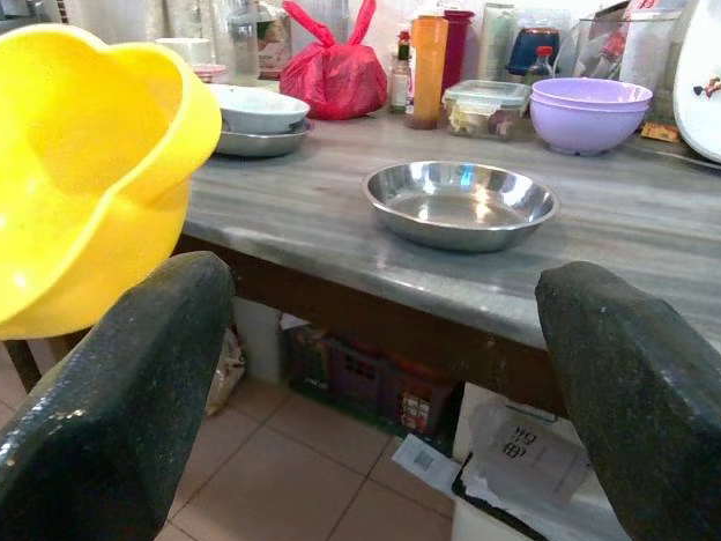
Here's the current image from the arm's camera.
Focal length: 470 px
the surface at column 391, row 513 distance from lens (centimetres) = 93.9
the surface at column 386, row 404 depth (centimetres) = 109.4
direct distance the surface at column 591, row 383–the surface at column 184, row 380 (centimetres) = 6.6
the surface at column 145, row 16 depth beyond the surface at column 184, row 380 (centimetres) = 110.2
